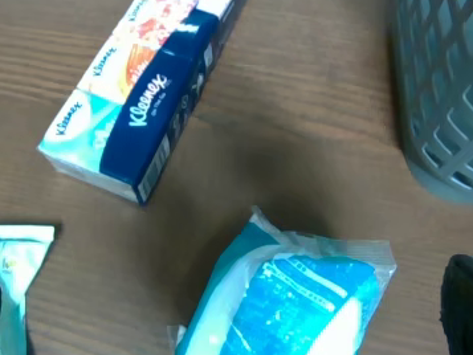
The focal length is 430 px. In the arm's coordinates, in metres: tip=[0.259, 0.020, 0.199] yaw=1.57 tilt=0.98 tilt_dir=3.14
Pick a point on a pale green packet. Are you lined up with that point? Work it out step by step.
Pale green packet: pixel (11, 245)
Where the gripper would land, going straight down: (195, 343)
Error right in the picture ≈ -0.123 m
Error up in the picture ≈ 0.058 m
Picture right, in the arm's axes = (cos(yaw), sin(yaw)) = (cos(1.57), sin(1.57)) = (0.001, 1.000)
Picture up, in the arm's axes = (-sin(yaw), cos(yaw)) = (-1.000, 0.001)
Move = error right · picture right + error up · picture up = -0.123 · (0.001, 1.000) + 0.058 · (-1.000, 0.001) = (-0.058, -0.123) m
New position = tip + move = (0.259, 0.020) + (-0.058, -0.123) = (0.201, -0.103) m
Length of the move = √((-0.058)² + (-0.123)²) = 0.136 m
Lined up (within 0.02 m)? 0.136 ≥ 0.02, so no
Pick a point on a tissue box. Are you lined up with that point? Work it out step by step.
Tissue box: pixel (114, 131)
Where the gripper would land, going straight down: (195, 343)
Error right in the picture ≈ -0.057 m
Error up in the picture ≈ 0.130 m
Picture right, in the arm's axes = (cos(yaw), sin(yaw)) = (cos(1.57), sin(1.57)) = (0.001, 1.000)
Picture up, in the arm's axes = (-sin(yaw), cos(yaw)) = (-1.000, 0.001)
Move = error right · picture right + error up · picture up = -0.057 · (0.001, 1.000) + 0.130 · (-1.000, 0.001) = (-0.130, -0.057) m
New position = tip + move = (0.259, 0.020) + (-0.130, -0.057) = (0.129, -0.037) m
Length of the move = √((-0.130)² + (-0.057)²) = 0.142 m
Lined up (within 0.02 m)? 0.142 ≥ 0.02, so no
